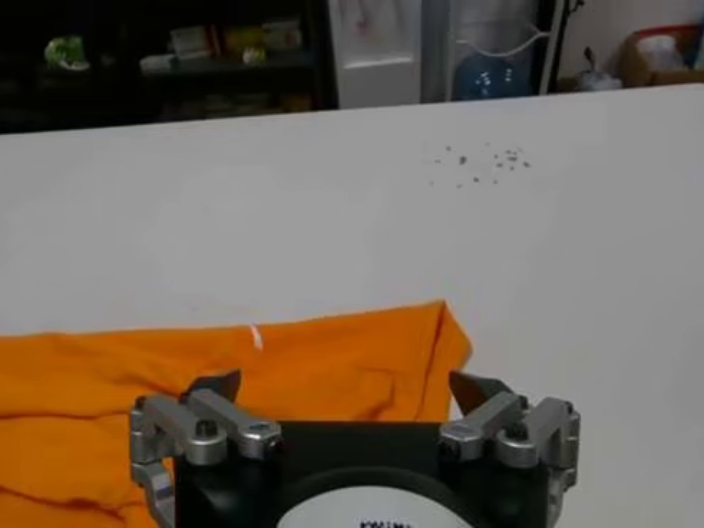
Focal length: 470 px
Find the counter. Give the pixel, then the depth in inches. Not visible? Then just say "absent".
(291,203), 20.6 inches
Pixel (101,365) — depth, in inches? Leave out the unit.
14.8
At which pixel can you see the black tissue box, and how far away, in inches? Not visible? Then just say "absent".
absent
